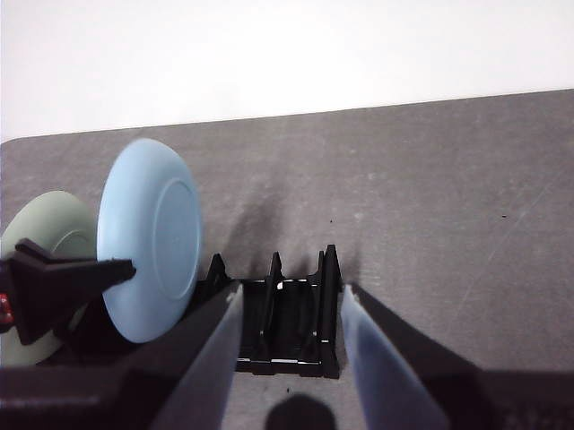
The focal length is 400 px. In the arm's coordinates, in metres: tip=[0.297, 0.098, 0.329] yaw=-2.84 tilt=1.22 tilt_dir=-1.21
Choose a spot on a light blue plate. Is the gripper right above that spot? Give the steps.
Light blue plate: pixel (150, 215)
Going straight down, the gripper lands: below the picture
Offset right in the picture ≈ -0.141 m
Offset up in the picture ≈ 0.178 m
Picture right, in the arm's axes = (cos(yaw), sin(yaw)) = (cos(-2.84), sin(-2.84)) = (-0.955, -0.297)
Picture up, in the arm's axes = (-sin(yaw), cos(yaw)) = (0.297, -0.955)
Move = offset right * picture right + offset up * picture up = -0.141 * (-0.955, -0.297) + 0.178 * (0.297, -0.955) = (0.188, -0.128) m
Target = tip + move = (0.297, 0.098) + (0.188, -0.128) = (0.485, -0.030) m
Length of the move = sqrt(0.188^2 + (-0.128)^2) = 0.227 m
Lined up (within 0.02 m)? 0.227 >= 0.02, so no
